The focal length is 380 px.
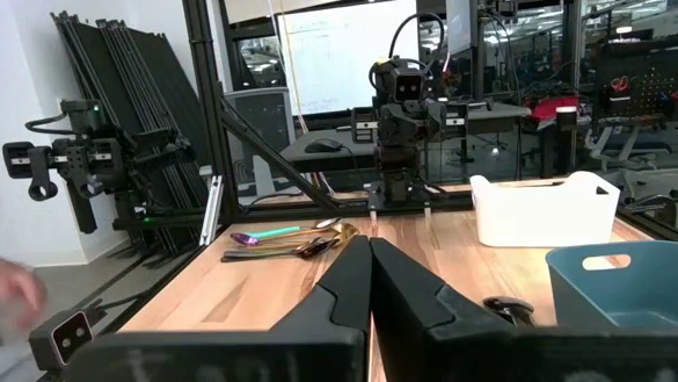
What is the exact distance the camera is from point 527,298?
440 mm

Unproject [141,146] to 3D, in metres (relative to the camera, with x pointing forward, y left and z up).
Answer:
(0.825, 0.434, 0.097)

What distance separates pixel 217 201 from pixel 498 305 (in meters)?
0.552

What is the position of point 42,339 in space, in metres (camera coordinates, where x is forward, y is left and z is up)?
(0.384, 0.305, -0.152)

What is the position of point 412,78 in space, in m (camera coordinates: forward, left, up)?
(0.588, -0.114, 0.176)

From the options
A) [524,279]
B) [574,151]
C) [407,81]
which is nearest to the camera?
[524,279]

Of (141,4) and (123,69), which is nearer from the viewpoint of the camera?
(123,69)

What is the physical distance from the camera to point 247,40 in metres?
3.475

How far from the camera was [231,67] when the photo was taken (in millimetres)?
3543

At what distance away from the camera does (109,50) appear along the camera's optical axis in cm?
264.0

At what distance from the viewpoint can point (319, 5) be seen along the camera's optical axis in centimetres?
325.4

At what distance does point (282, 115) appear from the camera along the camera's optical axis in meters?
2.092

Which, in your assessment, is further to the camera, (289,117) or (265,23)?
(265,23)

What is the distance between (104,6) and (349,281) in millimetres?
3592

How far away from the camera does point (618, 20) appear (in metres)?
3.280

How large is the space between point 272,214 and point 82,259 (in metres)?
2.614

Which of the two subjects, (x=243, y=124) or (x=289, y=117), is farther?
(x=289, y=117)

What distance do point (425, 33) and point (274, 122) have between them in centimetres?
193.4

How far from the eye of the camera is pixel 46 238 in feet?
8.792

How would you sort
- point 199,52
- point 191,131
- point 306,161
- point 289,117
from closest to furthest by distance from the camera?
point 199,52 → point 306,161 → point 289,117 → point 191,131

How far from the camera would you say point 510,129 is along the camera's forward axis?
3.566 feet

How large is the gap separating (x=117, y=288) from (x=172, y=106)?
1342 millimetres

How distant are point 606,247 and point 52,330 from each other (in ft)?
1.880
